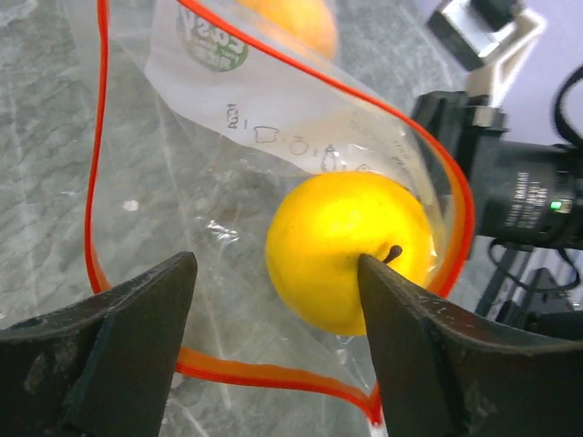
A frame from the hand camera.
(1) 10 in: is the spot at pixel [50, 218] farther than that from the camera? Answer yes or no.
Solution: No
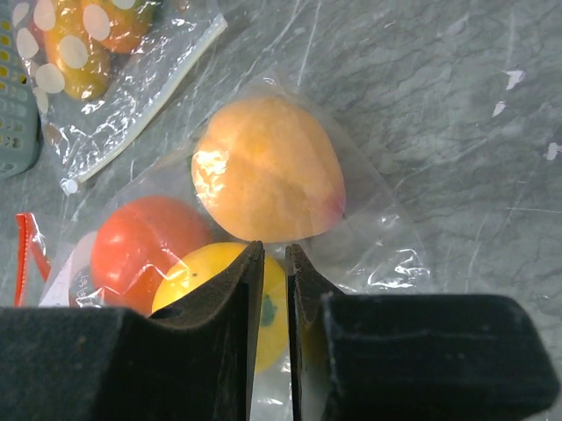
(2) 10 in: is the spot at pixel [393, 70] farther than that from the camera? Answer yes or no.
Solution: No
